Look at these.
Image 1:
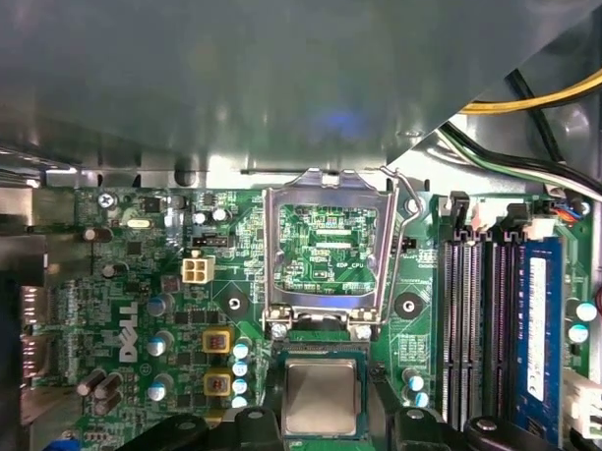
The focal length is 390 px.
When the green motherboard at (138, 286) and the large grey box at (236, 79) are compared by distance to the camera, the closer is the large grey box.
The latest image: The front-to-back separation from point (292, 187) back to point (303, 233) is 30 millimeters.
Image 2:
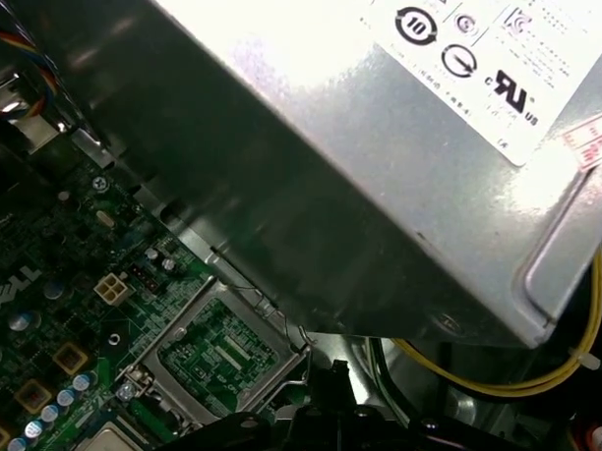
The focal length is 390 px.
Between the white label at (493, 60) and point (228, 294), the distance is 150 millimeters.
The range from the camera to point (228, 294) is 183 millimeters.
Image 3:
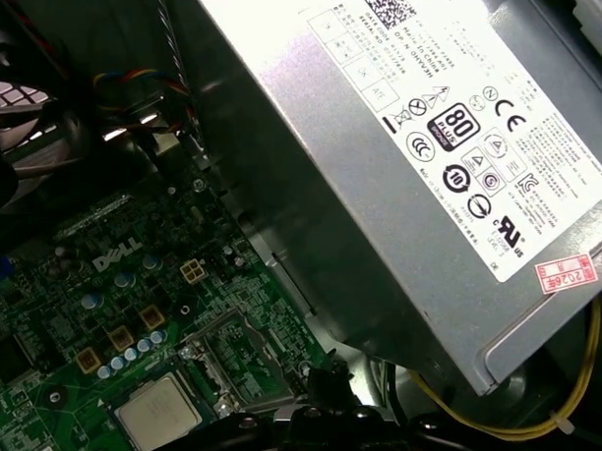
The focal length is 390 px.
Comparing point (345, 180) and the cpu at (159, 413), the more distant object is the cpu at (159, 413).
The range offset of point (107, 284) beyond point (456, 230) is 122 millimeters.
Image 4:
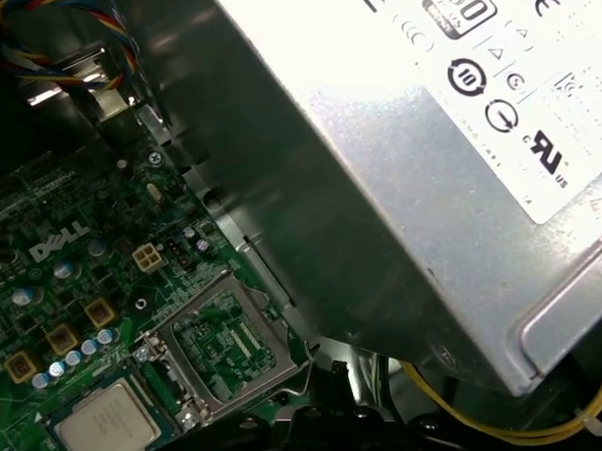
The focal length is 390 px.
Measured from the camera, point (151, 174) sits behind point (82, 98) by 34 millimeters.
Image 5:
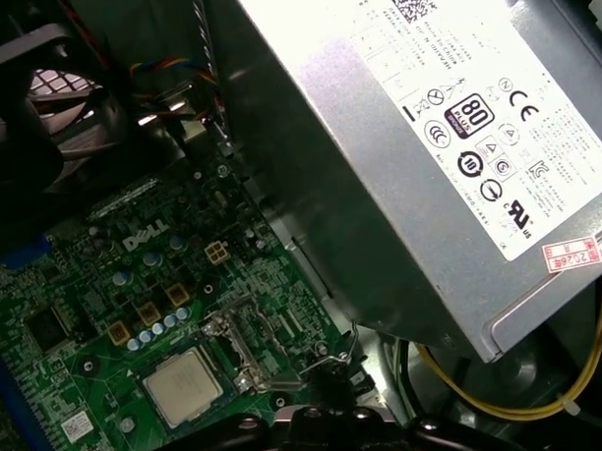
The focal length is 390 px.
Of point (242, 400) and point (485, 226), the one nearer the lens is point (485, 226).
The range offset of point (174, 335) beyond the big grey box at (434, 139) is 119 millimeters.
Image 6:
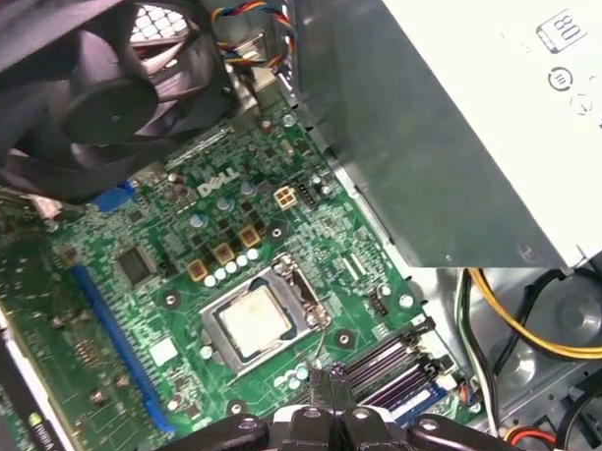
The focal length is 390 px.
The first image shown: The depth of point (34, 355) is 164 millimeters.
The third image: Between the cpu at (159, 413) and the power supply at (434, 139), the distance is 187 millimeters.
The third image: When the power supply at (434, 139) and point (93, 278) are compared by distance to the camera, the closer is the power supply at (434, 139).
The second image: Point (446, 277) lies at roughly 51 millimeters from the camera.
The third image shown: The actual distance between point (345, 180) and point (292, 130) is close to 17 millimeters.
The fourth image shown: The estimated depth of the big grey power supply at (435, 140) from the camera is 59 millimeters.
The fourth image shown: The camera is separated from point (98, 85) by 151 millimeters.
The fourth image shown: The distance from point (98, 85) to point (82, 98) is 16 millimeters.
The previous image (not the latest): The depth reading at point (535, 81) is 104 millimeters.
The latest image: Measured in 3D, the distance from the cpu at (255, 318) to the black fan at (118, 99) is 139 millimeters.
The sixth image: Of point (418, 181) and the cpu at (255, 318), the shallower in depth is point (418, 181).
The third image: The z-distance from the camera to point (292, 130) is 89 millimeters.
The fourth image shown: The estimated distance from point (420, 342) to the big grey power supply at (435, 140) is 38 millimeters.
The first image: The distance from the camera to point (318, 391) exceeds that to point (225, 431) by 57 millimeters.
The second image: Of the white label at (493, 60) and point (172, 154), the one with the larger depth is point (172, 154).
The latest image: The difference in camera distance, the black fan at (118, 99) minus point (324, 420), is 38 millimeters.
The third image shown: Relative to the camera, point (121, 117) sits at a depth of 179 millimeters.
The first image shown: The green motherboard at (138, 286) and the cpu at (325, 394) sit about 92 millimeters from each other.
